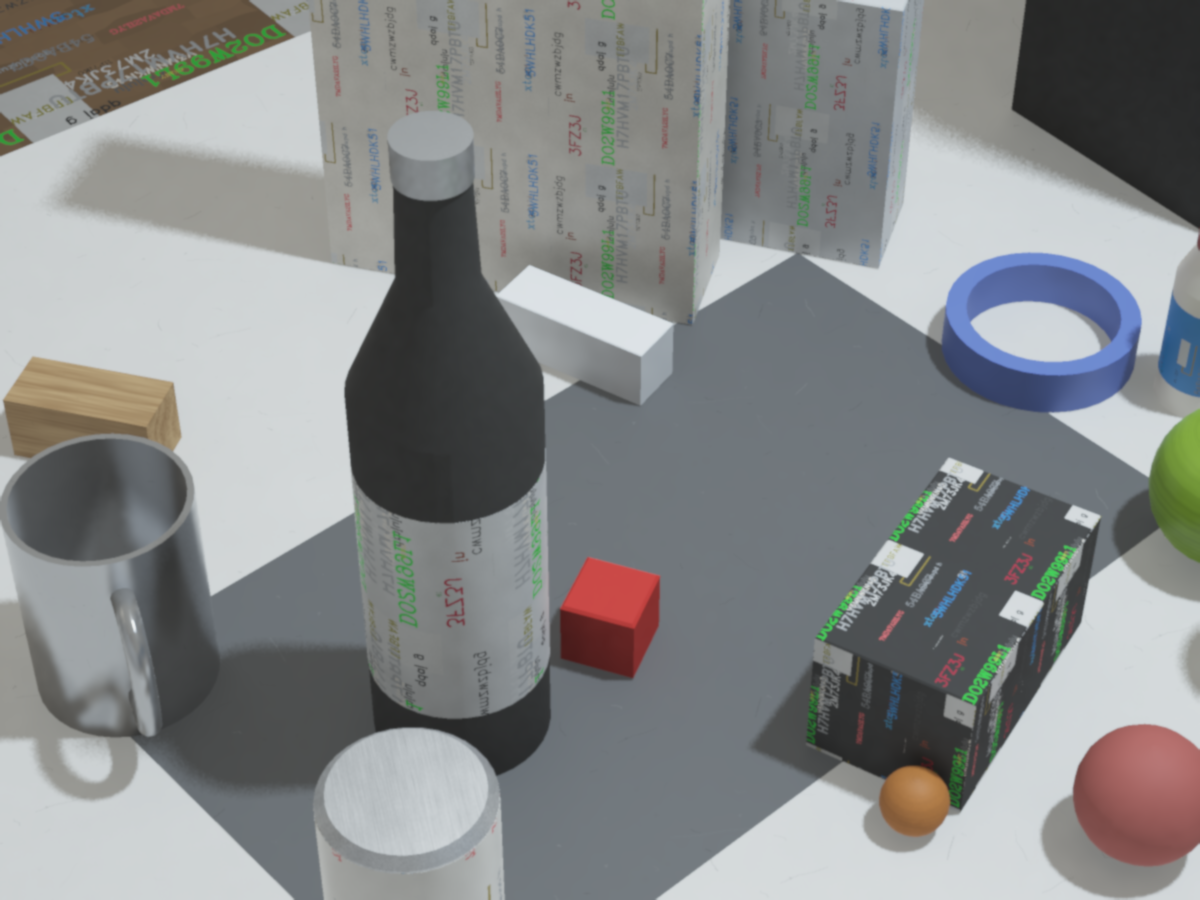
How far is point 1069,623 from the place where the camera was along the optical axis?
109.2 cm

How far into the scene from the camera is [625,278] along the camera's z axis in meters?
1.261

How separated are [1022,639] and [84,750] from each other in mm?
395

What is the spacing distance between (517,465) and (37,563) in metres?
0.207

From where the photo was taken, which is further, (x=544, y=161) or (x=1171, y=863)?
(x=544, y=161)

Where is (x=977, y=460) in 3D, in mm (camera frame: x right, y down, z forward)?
(180, 5, 1195)

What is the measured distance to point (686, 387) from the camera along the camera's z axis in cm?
123.4

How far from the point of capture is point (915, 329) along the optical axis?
4.158 feet

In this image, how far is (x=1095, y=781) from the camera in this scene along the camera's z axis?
99.1 centimetres

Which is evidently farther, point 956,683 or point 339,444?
point 339,444

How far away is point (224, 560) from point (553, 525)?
0.497ft

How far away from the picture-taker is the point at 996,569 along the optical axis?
1046 mm

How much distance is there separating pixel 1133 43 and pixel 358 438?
1.844 feet

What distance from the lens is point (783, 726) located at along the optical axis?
3.513 feet

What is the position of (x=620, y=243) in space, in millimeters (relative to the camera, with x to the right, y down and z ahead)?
(10, -103, 1247)

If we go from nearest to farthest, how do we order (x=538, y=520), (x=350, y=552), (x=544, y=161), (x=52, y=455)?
1. (x=538, y=520)
2. (x=52, y=455)
3. (x=350, y=552)
4. (x=544, y=161)

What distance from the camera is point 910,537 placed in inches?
41.74

